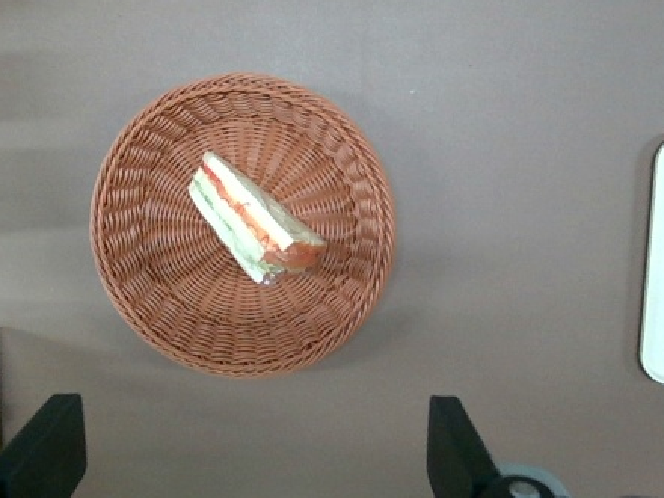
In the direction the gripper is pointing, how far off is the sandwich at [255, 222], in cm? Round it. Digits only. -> 34
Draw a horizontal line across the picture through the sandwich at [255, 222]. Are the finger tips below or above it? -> Below.
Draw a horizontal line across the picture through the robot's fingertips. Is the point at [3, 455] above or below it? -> Below.
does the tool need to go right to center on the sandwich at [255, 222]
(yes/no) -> No.
